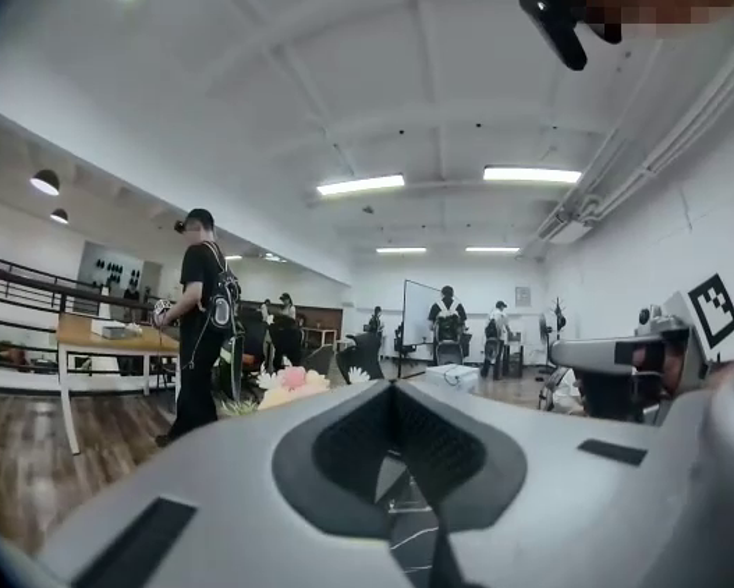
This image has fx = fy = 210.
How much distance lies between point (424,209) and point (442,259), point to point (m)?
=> 1.717 metres.
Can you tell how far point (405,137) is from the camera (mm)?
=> 2480 millimetres.
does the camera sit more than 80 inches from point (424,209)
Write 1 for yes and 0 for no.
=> 1
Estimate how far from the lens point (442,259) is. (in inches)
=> 208.7 inches.
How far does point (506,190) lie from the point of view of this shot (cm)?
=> 296.3 centimetres.
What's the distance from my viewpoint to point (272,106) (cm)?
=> 207.2 centimetres.
